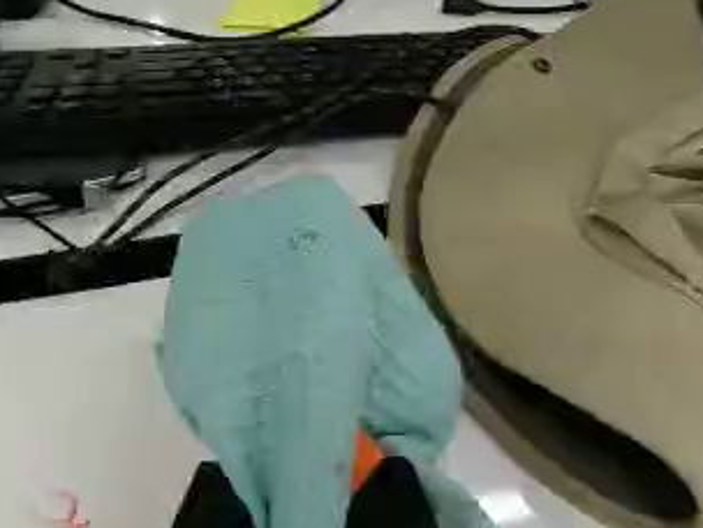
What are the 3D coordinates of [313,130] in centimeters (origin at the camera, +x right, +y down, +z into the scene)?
(-2.5, -8.0, 35.4)

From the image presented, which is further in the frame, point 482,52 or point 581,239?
point 482,52

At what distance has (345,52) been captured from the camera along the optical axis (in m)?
0.398

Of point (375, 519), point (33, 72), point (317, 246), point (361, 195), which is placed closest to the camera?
point (375, 519)

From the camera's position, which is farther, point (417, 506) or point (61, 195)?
point (61, 195)

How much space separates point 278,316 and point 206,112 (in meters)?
0.228

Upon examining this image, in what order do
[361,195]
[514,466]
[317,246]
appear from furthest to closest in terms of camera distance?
[361,195], [514,466], [317,246]

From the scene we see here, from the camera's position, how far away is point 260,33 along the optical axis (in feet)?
1.568

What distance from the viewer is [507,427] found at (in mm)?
217

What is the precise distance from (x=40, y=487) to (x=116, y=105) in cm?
21.5

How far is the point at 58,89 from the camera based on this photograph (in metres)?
0.330

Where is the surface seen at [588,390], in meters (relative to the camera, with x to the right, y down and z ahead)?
(0.084, 0.046, 0.202)

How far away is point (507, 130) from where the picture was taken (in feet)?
1.085

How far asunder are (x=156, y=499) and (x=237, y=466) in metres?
0.089

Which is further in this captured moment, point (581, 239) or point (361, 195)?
point (361, 195)

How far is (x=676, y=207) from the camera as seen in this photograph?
26.6 cm

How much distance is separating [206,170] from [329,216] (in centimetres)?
20.4

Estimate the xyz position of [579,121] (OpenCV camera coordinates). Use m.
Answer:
(0.124, -0.076, 0.333)

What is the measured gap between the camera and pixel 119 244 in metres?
0.276

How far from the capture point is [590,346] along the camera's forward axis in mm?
220

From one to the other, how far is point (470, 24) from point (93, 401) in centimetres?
43.6

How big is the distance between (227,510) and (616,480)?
0.510 ft

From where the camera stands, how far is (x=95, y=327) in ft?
0.792
